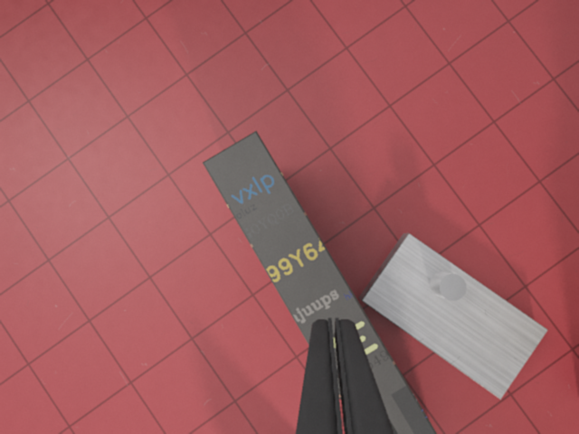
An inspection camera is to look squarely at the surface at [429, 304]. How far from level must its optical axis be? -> 90 deg
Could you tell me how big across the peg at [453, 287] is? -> 1.5 centimeters
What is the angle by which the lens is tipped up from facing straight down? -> 4 deg
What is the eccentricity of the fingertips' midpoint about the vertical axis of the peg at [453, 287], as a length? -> 7.4 centimeters
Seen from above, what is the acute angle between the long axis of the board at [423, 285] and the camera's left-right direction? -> 35 deg
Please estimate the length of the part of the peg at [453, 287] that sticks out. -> 2.1 centimeters
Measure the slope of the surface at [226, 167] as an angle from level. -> 0 deg
